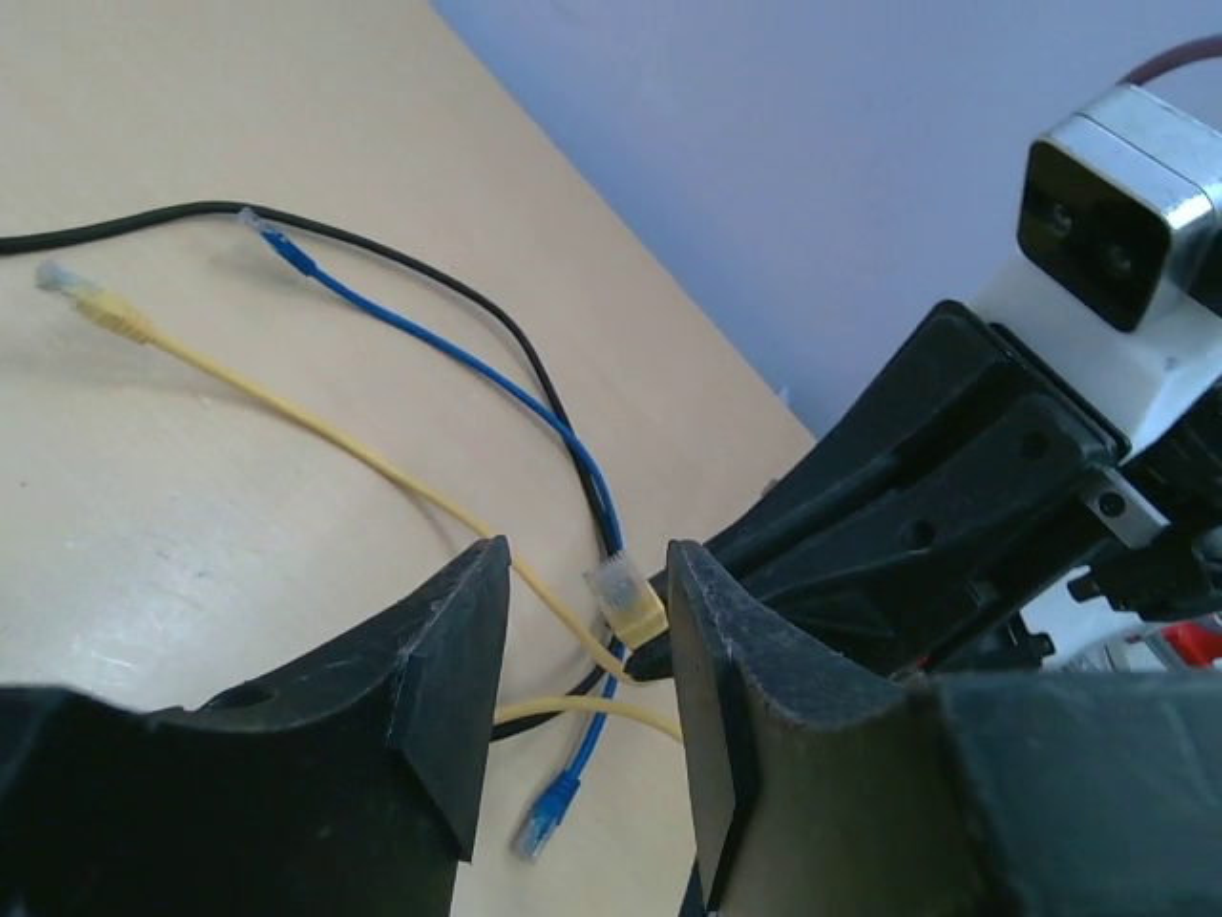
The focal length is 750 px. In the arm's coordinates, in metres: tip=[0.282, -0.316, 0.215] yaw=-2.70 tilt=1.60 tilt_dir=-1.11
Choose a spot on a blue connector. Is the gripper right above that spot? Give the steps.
Blue connector: at (545, 816)
Spot straight below the gripper: (249, 803)
Error right in the picture ~ 0.126 m
Error up in the picture ~ 0.017 m
Picture right, in the arm's axes = (cos(yaw), sin(yaw)) = (cos(-2.70), sin(-2.70)) = (-0.904, -0.427)
Picture up, in the arm's axes = (-sin(yaw), cos(yaw)) = (0.427, -0.904)
Move = error right * picture right + error up * picture up = 0.126 * (-0.904, -0.427) + 0.017 * (0.427, -0.904) = (-0.107, -0.069) m
New position = tip + move = (0.282, -0.316) + (-0.107, -0.069) = (0.175, -0.385) m
Length of the move = sqrt((-0.107)**2 + (-0.069)**2) = 0.127 m
Lined up (within 0.02 m)? 0.127 >= 0.02, so no
